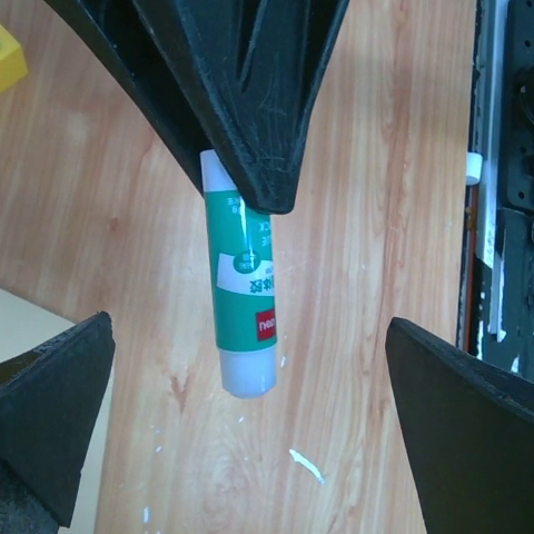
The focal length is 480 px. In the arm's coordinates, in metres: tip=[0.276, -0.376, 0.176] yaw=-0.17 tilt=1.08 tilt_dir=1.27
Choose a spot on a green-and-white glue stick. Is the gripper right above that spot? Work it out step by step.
Green-and-white glue stick: pixel (245, 294)
Where the gripper would land: (248, 327)
Offset right in the image ≈ -0.003 m
Offset up in the image ≈ 0.009 m
Image right, in the arm's axes = (cos(yaw), sin(yaw)) = (cos(-0.17), sin(-0.17)) = (0.986, -0.169)
Image up, in the arm's axes = (-sin(yaw), cos(yaw)) = (0.169, 0.986)
Move = offset right · image right + offset up · image up = -0.003 · (0.986, -0.169) + 0.009 · (0.169, 0.986) = (-0.001, 0.009) m
Target = tip + move = (0.276, -0.376) + (-0.001, 0.009) = (0.275, -0.367) m
Length of the move = √((-0.001)² + 0.009²) = 0.009 m
Lined up (within 0.02 m)? 0.009 < 0.02, so yes
